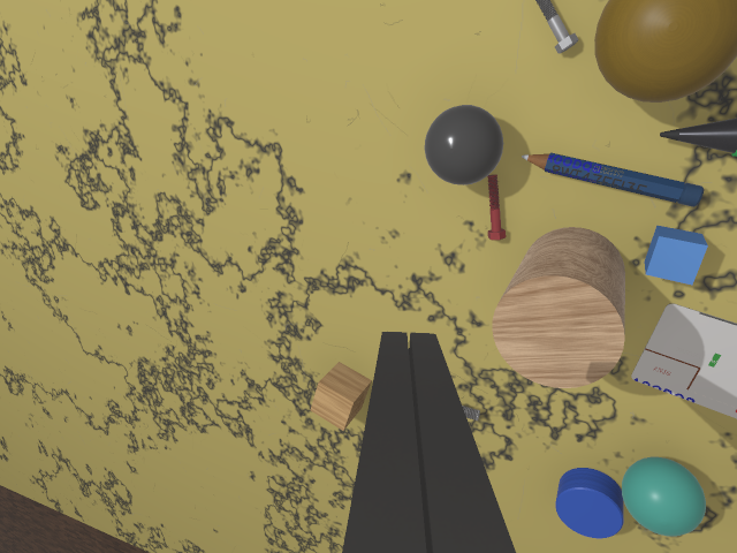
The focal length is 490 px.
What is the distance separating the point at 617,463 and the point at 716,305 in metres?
0.123

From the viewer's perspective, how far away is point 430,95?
0.948 feet

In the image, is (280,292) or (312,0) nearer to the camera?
(312,0)

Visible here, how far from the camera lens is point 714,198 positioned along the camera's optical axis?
0.245 m

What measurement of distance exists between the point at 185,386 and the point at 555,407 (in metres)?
0.359

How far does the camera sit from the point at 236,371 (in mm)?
456

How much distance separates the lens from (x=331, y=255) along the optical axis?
0.361 meters

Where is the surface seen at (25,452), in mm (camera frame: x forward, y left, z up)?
(742, 522, -268)

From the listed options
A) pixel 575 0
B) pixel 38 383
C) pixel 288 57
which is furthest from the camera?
pixel 38 383

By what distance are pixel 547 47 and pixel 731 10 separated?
87 mm

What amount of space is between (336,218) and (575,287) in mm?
184

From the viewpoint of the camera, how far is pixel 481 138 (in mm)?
249

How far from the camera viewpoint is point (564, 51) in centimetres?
25.0

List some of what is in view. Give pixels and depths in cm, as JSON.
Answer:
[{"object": "pencil", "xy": [618, 177], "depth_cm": 25.1}, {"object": "card", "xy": [692, 358], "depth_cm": 27.4}, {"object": "bolt", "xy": [494, 210], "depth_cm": 28.8}, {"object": "cube", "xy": [675, 255], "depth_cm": 24.2}, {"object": "cylinder", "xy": [564, 310], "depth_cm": 21.5}, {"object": "ball", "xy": [464, 144], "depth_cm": 24.9}]

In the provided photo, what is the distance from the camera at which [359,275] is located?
356mm

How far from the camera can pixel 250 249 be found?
395 mm

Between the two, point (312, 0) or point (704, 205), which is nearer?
point (704, 205)

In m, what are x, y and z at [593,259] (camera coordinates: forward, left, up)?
(0.235, -0.109, 0.008)
